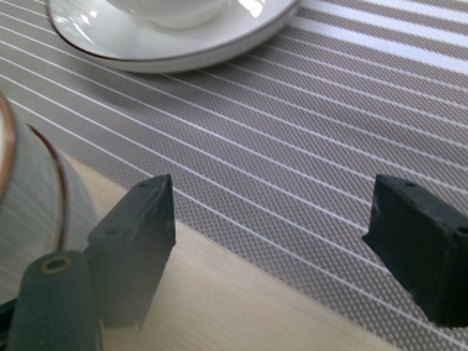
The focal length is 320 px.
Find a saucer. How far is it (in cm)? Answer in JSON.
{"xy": [122, 40], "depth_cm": 21.7}
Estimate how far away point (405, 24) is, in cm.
20.6
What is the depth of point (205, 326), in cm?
13.1
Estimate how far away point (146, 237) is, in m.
0.076
